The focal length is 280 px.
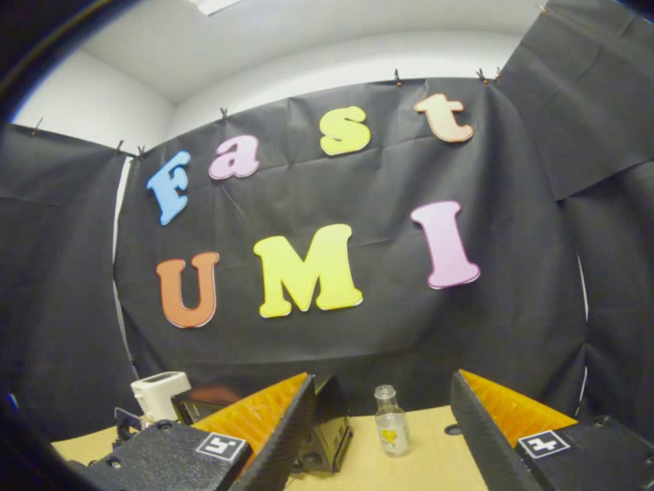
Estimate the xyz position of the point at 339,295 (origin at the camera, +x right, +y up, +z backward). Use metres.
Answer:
(0.036, -0.173, -0.844)

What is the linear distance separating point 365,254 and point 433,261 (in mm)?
211

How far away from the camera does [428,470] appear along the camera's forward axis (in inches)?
12.44

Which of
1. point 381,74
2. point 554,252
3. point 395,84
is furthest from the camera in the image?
point 381,74

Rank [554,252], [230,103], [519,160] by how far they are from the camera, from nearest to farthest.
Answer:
[554,252]
[519,160]
[230,103]

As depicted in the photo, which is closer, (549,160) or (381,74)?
(549,160)

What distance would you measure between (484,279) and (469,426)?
772mm

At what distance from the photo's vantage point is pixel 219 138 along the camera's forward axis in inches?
44.34

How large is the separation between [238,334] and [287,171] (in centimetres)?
68.2

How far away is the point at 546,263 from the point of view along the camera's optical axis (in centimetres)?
66.7

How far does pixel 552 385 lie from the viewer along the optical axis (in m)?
0.566

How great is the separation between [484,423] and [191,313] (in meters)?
1.081

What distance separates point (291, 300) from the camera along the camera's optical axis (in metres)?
0.892

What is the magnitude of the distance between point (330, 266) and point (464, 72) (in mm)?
1272

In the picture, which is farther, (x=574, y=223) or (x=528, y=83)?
(x=528, y=83)

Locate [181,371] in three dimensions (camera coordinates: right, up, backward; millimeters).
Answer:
(-624, -545, -909)

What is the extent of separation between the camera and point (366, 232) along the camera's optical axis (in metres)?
0.872

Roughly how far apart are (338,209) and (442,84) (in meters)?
0.831

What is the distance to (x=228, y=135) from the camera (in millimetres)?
1117

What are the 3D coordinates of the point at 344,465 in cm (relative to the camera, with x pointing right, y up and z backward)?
(0.7, -50.1, -39.4)

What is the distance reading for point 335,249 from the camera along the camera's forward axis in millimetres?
886

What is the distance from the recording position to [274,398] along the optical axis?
114mm

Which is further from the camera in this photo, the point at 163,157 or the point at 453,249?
the point at 163,157
